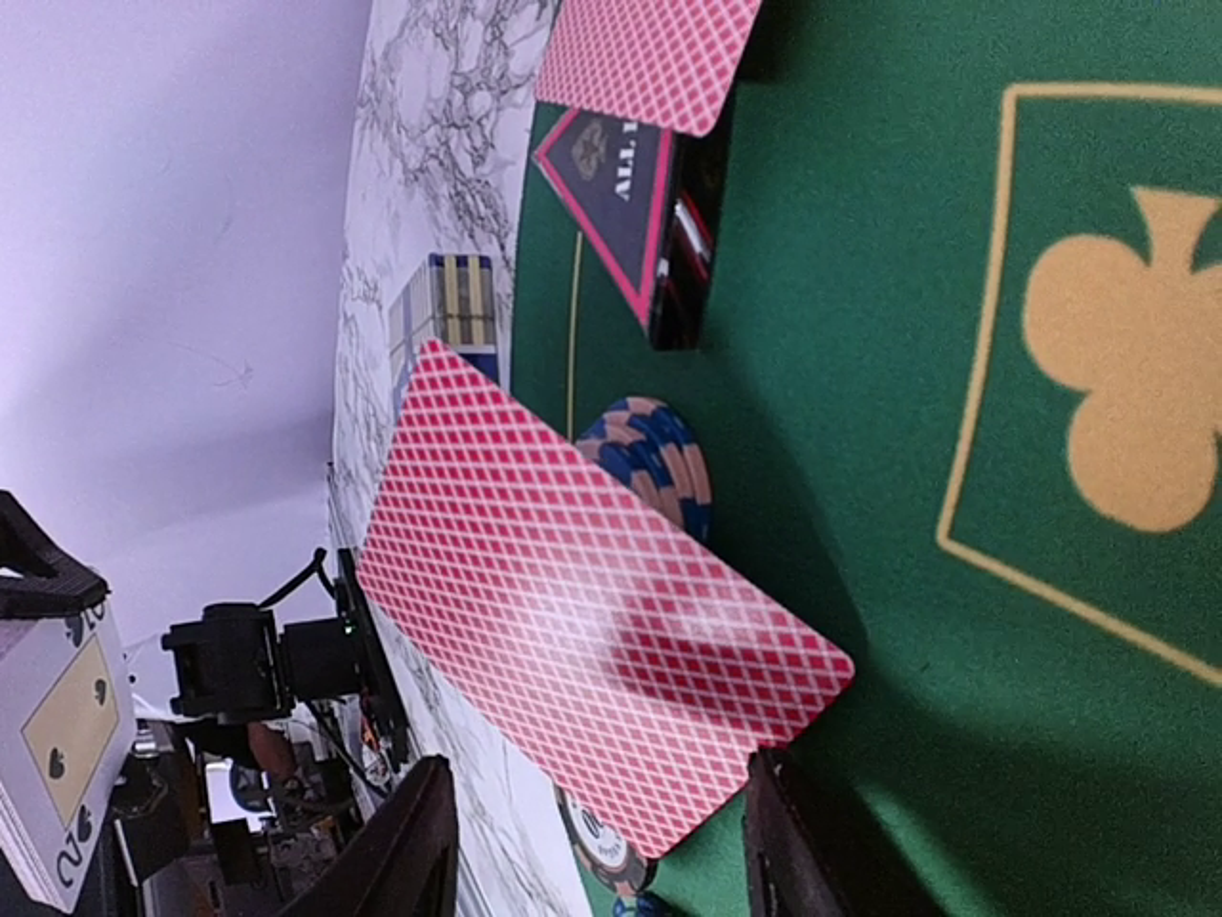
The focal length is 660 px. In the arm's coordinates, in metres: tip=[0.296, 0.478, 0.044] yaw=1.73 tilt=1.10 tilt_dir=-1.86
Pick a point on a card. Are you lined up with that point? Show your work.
Card: at (608, 644)
Spot straight below the gripper: (669, 766)
Offset right in the image ~ -0.008 m
Offset up in the image ~ 0.021 m
Image right, in the arm's axes = (cos(yaw), sin(yaw)) = (cos(1.73), sin(1.73)) = (-0.159, 0.987)
Image up, in the arm's axes = (-sin(yaw), cos(yaw)) = (-0.987, -0.159)
Move = offset right * image right + offset up * image up = -0.008 * (-0.159, 0.987) + 0.021 * (-0.987, -0.159) = (-0.019, -0.011) m
Goal = tip + move = (0.296, 0.478) + (-0.019, -0.011) = (0.277, 0.467) m
Length of the move = sqrt((-0.019)**2 + (-0.011)**2) = 0.022 m
Lined up (within 0.02 m)? 0.022 >= 0.02, so no
